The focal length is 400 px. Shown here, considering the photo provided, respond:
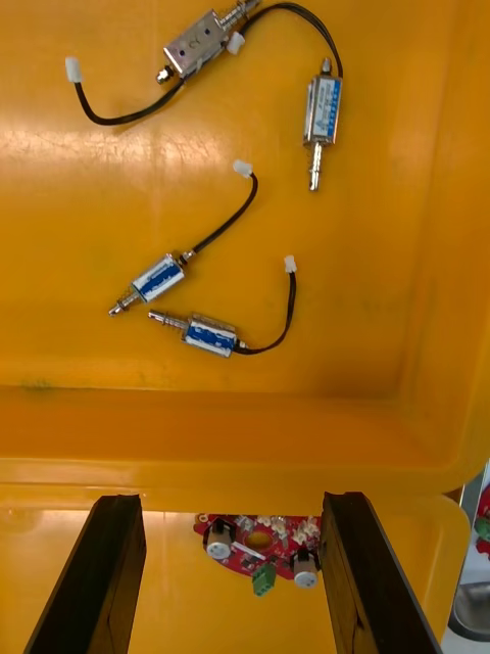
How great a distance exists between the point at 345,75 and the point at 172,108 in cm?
9.1

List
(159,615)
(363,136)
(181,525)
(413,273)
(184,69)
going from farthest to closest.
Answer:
(159,615) > (181,525) > (413,273) > (363,136) > (184,69)

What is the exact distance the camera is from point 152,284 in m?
0.221

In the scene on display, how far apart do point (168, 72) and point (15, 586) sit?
14.26 inches

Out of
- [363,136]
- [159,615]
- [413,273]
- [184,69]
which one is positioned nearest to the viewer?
[184,69]

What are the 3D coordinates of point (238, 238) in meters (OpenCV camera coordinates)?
(0.002, -0.044, 0.228)

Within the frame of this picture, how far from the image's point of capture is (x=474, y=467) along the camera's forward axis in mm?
194

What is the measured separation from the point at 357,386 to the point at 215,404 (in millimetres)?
90

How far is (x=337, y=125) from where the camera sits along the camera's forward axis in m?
0.211

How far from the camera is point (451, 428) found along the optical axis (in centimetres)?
19.6

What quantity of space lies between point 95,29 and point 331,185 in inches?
5.67

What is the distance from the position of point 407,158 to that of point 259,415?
165 millimetres

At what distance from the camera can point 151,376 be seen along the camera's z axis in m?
0.250

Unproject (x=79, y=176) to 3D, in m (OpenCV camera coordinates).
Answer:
(-0.085, -0.077, 0.217)

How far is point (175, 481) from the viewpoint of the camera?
0.642 ft

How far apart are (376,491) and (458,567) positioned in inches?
2.75

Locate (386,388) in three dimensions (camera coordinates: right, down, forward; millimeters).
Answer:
(96, 46, 255)

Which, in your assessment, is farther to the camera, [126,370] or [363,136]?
[126,370]

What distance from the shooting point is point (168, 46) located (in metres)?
0.188

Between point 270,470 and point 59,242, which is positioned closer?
point 270,470

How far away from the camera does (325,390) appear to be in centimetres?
25.4

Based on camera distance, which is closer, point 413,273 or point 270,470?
point 270,470

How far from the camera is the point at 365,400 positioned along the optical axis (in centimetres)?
25.6
